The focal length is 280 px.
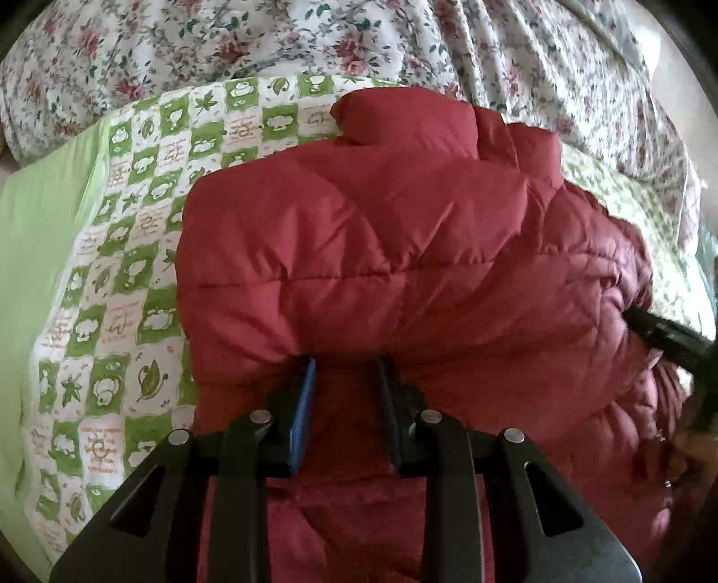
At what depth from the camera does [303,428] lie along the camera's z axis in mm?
82

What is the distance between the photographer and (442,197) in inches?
4.25

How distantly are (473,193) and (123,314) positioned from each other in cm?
23.2

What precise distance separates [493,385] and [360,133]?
19.4cm

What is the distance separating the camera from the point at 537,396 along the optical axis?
0.100 metres

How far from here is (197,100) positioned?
0.214 metres

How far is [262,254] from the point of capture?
0.341ft

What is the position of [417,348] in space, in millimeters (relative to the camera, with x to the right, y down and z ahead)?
(30, 23, 113)

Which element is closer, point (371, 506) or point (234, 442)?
point (234, 442)

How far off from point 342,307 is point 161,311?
0.445ft

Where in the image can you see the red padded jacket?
[404,250]

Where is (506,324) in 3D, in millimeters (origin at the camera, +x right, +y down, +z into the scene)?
(73, 14, 110)

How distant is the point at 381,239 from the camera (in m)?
0.106

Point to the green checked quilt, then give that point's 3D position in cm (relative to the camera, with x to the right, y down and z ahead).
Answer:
(112, 278), at (-19.0, -1.2, 16.6)

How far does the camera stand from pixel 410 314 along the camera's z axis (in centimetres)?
10.9

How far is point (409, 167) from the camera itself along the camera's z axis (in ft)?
0.376

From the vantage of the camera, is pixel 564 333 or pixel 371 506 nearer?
pixel 371 506

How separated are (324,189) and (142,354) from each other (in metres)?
0.153
